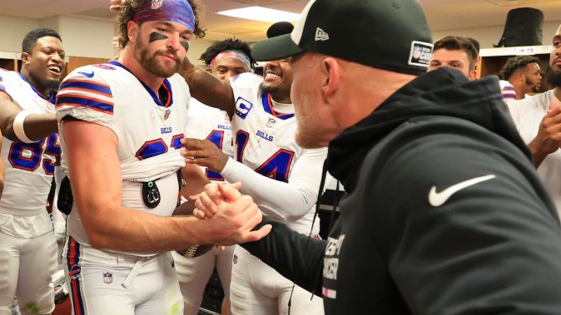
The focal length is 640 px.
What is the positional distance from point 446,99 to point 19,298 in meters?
2.79

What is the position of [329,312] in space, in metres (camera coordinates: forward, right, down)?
(0.98, 0.08, 0.24)

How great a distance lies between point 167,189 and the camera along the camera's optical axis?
224 centimetres

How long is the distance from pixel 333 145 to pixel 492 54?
277 inches

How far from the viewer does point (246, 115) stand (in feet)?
10.3

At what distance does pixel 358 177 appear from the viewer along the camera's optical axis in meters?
1.04

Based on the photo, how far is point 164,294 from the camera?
219 cm

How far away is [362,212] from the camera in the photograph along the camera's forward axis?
0.84 m

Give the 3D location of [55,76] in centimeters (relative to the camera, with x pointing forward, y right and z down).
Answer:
(341, -121, -44)

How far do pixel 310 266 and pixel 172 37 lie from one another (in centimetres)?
112

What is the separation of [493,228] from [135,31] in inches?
75.2

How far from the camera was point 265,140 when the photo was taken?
3025 mm

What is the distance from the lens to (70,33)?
1165cm

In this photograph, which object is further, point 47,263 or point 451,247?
point 47,263

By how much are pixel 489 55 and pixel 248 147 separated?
532 cm

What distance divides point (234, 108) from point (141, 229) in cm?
143

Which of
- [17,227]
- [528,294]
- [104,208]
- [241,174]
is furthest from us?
[17,227]

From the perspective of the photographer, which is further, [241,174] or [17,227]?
[17,227]

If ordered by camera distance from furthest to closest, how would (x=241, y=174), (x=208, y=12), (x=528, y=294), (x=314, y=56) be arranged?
(x=208, y=12), (x=241, y=174), (x=314, y=56), (x=528, y=294)

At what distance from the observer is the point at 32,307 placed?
3.08 metres

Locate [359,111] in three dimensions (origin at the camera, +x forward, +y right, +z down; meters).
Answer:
(1.11, 0.14, -0.08)

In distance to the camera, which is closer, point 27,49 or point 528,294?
point 528,294

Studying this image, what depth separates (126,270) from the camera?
2.07 metres
